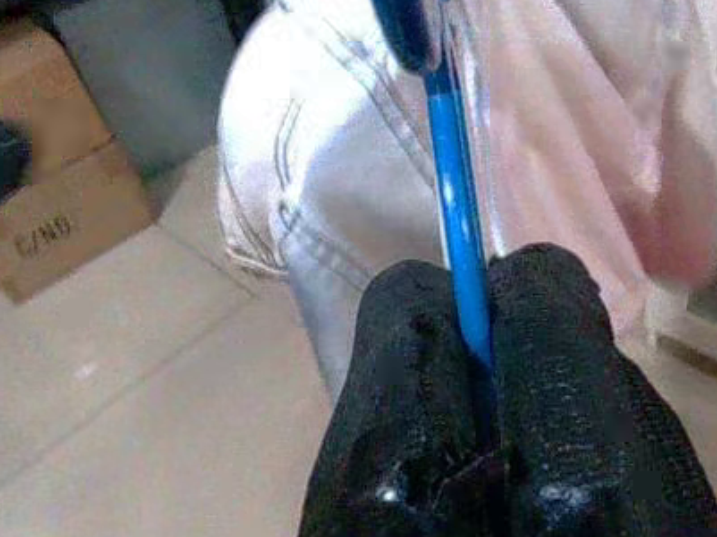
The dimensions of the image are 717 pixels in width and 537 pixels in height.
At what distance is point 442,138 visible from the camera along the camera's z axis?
3.58 inches

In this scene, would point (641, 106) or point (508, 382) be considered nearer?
point (508, 382)

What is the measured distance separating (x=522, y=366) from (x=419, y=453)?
0.01m

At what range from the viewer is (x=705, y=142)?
351 millimetres

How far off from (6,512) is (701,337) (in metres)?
1.02

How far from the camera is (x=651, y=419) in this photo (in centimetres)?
6.5

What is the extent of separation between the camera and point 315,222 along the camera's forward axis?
0.831 feet

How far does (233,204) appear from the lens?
0.973 feet

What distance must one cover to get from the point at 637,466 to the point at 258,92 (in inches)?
9.14

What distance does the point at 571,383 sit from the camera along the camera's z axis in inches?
2.56

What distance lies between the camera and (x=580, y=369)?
0.07 m

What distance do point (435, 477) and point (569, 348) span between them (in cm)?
1.9

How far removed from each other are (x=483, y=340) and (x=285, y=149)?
7.41 inches

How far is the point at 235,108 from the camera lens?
0.912 ft

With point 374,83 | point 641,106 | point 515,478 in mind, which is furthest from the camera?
point 641,106

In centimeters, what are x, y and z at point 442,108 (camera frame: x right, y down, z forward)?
(1.1, -2.1, 9.2)

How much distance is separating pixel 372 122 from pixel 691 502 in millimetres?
196

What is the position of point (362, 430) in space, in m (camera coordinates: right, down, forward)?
(0.000, 0.015, 0.066)

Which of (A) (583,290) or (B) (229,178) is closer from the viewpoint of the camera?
(A) (583,290)

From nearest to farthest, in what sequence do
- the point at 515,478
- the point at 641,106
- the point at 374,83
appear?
the point at 515,478 < the point at 374,83 < the point at 641,106

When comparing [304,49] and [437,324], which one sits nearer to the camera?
[437,324]

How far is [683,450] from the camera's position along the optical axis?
0.06 meters

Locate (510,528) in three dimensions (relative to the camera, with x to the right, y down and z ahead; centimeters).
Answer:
(1.3, 2.2, 6.1)
